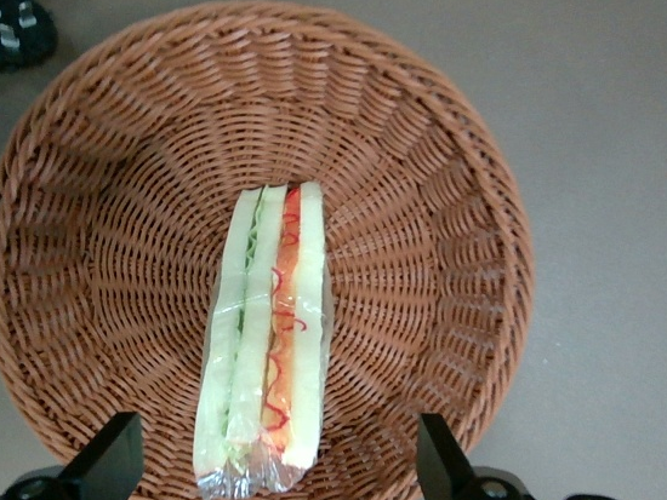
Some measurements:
[request] What's the distance to point (29,355) from the camera position?
(a) 0.255m
(b) 0.514m
(c) 0.126m
[reply] a
[request] Length of the straight line joining point (29,355) and point (475,225)?
(a) 0.030m
(b) 0.126m
(c) 0.062m
(d) 0.257m
[reply] d
[request] In terms of depth, which comes first from the camera: the basket seen at (72,217) or the sandwich seen at (266,360)?
(a) the sandwich
(b) the basket
[reply] a
[request] Tell me how far into the scene point (323,379) sits, measured from the camera.
(a) 0.304m
(b) 0.203m
[reply] b
[request] When you look at this photo, can you tell me which of the two, point (241,457) or point (417,277), is positioned farther away from the camera that took it?
(a) point (241,457)
(b) point (417,277)
[reply] b
